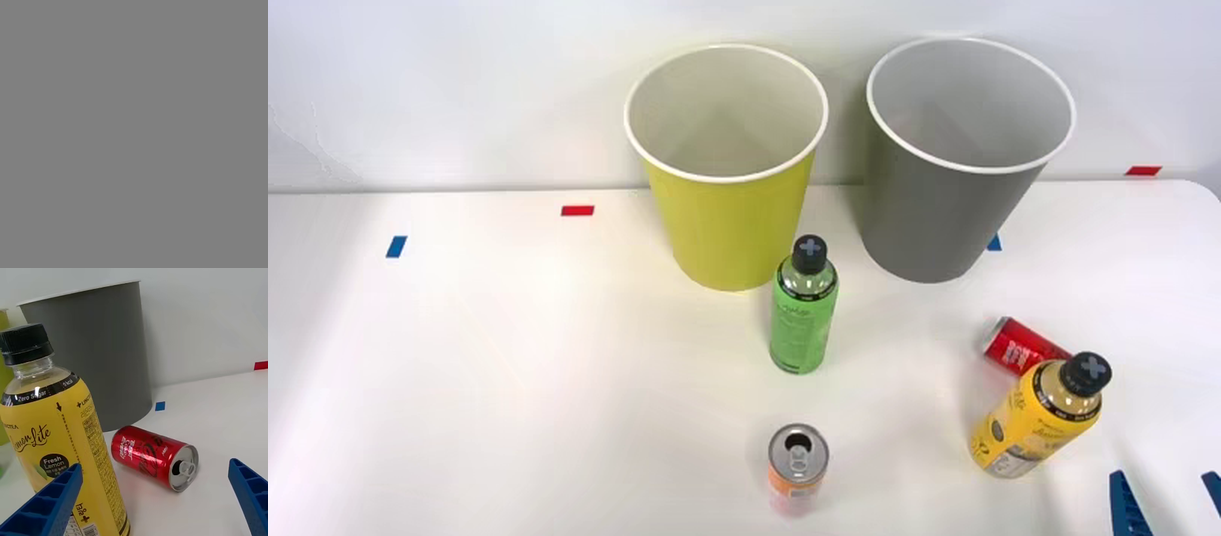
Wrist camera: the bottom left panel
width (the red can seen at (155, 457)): 5 centimetres
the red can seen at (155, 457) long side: 11 centimetres
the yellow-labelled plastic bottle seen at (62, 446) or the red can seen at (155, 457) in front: The yellow-labelled plastic bottle
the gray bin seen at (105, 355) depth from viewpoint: 39 centimetres
